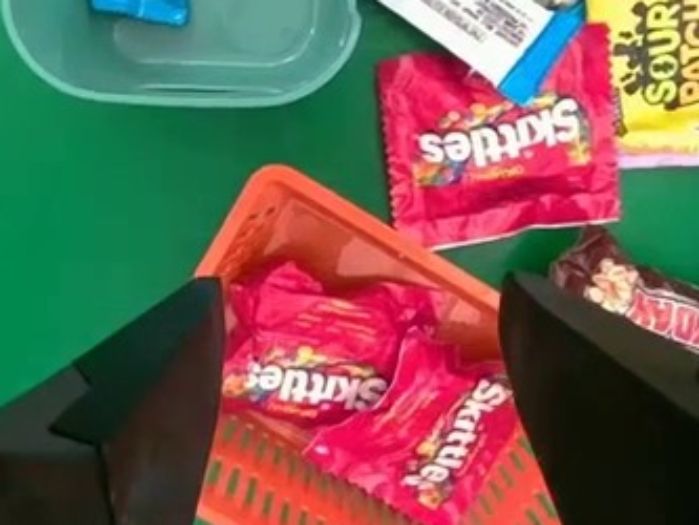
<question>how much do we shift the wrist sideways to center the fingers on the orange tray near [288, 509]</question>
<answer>Left 0.5 inches.</answer>
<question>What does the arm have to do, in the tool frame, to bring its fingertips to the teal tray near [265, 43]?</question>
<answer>Left 0.8 inches, up 0.9 inches and forward 6.3 inches.</answer>
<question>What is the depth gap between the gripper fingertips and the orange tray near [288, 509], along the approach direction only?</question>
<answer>3.7 inches.</answer>
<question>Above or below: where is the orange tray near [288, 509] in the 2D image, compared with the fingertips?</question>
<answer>Below.</answer>
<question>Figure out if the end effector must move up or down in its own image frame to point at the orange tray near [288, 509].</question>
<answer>Down.</answer>
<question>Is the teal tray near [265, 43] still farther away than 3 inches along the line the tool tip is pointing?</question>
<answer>Yep.</answer>
